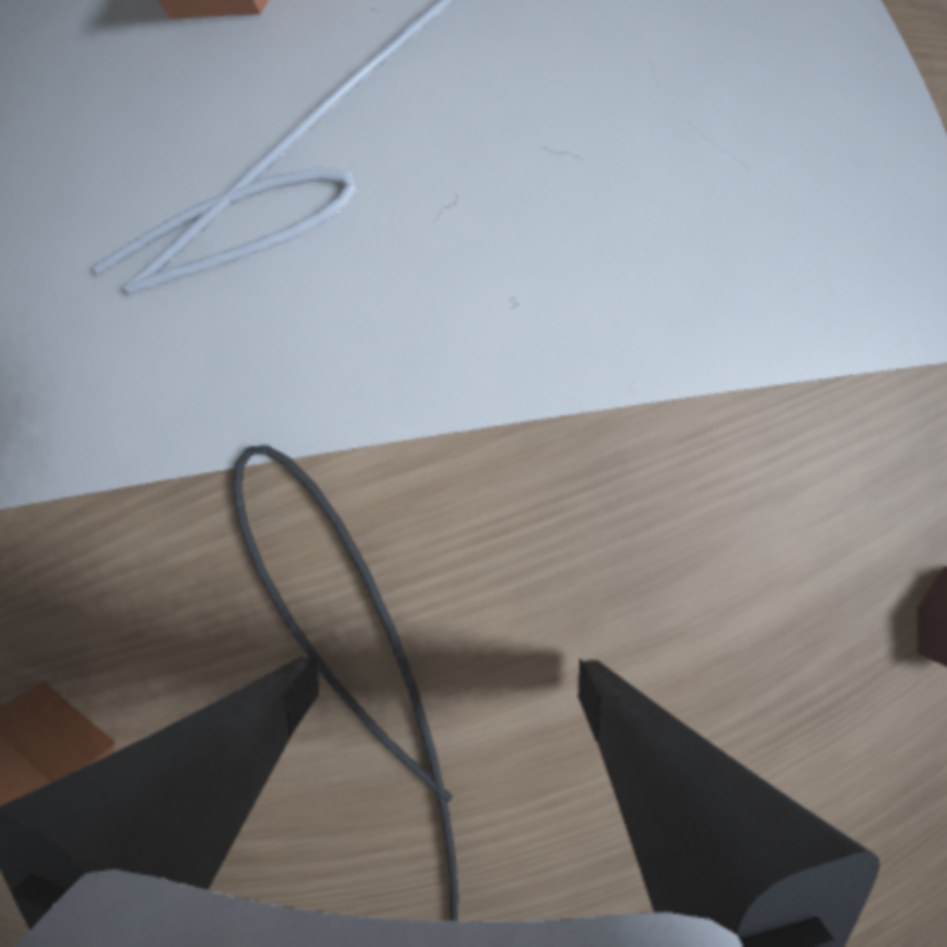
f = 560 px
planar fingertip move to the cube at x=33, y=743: left: 148 mm, down: 34 mm
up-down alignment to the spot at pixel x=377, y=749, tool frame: down: 31 mm
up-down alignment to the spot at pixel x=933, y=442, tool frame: up: 74 mm
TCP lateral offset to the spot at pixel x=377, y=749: left: 24 mm
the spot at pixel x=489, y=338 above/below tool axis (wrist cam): up: 104 mm
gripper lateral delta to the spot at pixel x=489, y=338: right: 13 mm
